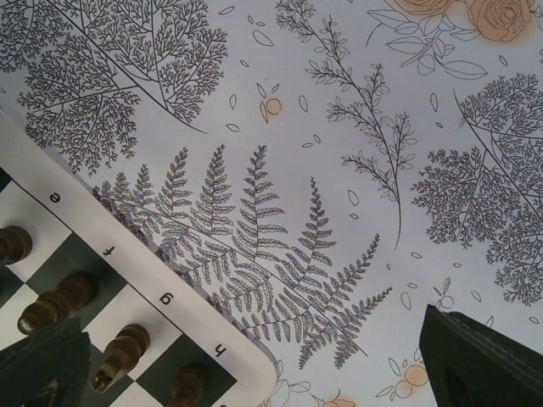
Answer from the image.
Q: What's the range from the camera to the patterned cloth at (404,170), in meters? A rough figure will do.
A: 0.18 m
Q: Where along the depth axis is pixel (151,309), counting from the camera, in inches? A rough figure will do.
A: 7 in
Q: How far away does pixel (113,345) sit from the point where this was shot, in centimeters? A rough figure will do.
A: 16 cm
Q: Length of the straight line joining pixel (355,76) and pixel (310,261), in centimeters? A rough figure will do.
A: 9 cm
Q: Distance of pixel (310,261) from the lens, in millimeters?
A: 182 mm
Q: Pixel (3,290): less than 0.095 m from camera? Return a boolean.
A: false
